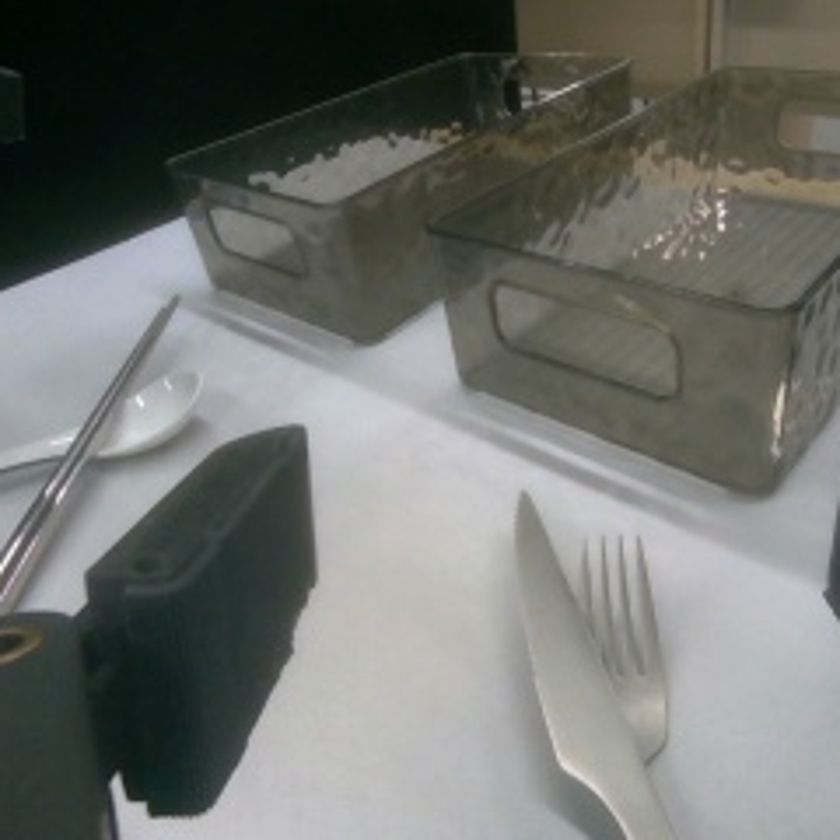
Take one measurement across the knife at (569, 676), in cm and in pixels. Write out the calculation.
Physical span ≈ 1.9 cm
Opposite edges: (536, 690), (601, 663)
Span in the image = √((601 − 536)² + (690 − 663)²) = 70 px
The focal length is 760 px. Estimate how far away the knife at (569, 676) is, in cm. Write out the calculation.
Depth = focal length × physical span / span in the image = 760 × 1.9 / 70 = 20.6 cm
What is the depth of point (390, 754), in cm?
20.8
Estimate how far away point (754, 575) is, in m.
0.242
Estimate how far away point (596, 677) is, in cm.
20.3
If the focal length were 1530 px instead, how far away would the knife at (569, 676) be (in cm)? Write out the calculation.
Depth = focal length × physical span / span in the image = 1530 × 1.9 / 70 = 41.5 cm
